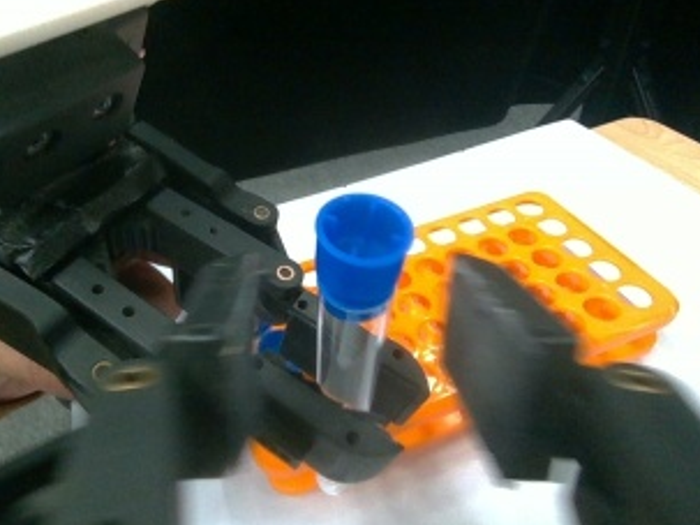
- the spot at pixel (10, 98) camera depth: 109 millimeters.
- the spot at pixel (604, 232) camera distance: 405 millimeters.
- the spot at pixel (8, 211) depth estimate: 124 millimeters.
